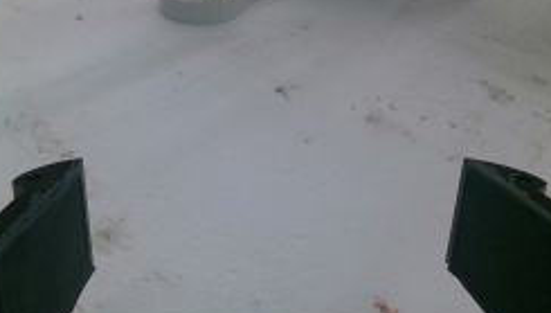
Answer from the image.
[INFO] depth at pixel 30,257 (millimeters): 74
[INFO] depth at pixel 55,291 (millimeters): 83
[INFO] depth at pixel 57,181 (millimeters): 89
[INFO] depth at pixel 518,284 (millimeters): 89
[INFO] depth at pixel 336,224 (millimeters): 199
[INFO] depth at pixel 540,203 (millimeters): 87
